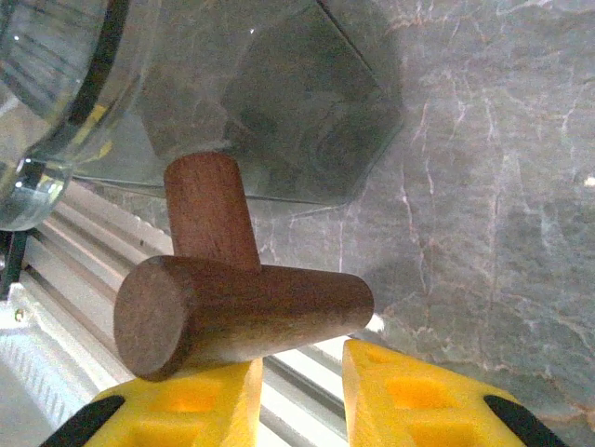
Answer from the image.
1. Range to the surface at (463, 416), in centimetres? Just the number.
5.8
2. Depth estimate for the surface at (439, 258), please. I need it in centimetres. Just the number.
12.2
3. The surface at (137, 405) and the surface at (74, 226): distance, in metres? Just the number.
0.232
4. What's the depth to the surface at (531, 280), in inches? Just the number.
4.2
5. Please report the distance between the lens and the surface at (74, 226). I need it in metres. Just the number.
0.251
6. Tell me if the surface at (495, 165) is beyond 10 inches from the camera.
no
